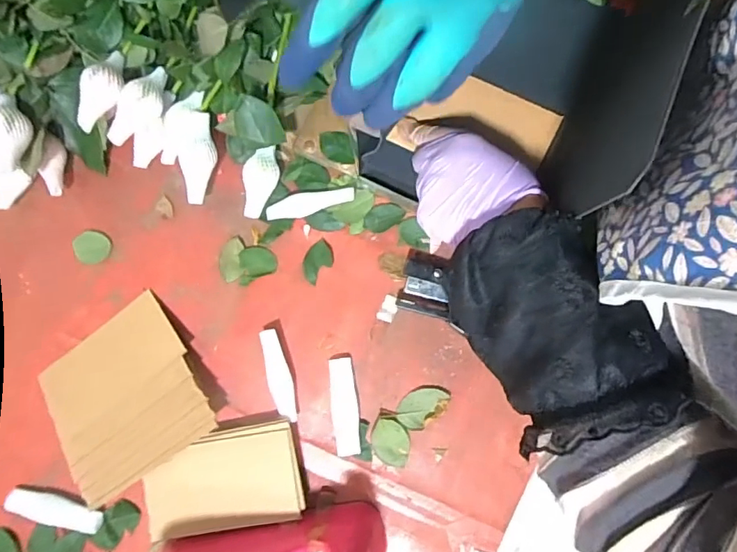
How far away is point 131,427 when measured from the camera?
0.450 metres

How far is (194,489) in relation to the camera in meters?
0.450

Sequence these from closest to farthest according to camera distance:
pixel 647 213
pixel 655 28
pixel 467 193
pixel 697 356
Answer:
pixel 697 356, pixel 647 213, pixel 467 193, pixel 655 28

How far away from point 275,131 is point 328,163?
0.060 meters

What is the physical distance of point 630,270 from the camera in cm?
23.6

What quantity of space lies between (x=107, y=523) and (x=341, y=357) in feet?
0.876

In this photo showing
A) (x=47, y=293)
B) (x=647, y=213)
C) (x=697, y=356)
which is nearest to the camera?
(x=697, y=356)

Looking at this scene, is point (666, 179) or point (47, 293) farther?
point (47, 293)

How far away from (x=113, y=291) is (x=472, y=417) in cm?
36.7

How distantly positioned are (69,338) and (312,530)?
0.297m

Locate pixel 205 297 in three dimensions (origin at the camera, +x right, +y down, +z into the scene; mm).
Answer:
(-160, 21, 487)

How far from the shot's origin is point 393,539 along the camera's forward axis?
0.460 meters

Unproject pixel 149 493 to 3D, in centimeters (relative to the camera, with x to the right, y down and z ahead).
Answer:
(-19.7, 19.6, 44.6)

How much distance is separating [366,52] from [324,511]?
1.268ft

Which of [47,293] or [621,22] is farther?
[47,293]

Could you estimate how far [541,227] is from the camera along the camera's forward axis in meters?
0.297

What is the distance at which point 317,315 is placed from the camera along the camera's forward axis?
0.480 metres

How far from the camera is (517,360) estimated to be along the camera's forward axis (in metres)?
0.299

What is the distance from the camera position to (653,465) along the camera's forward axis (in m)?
0.254

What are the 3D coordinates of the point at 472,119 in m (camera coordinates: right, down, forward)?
(0.089, -0.134, 0.426)

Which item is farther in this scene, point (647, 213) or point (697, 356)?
point (647, 213)

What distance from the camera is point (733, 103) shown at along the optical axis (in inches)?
8.79

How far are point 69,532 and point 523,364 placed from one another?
1.488 ft
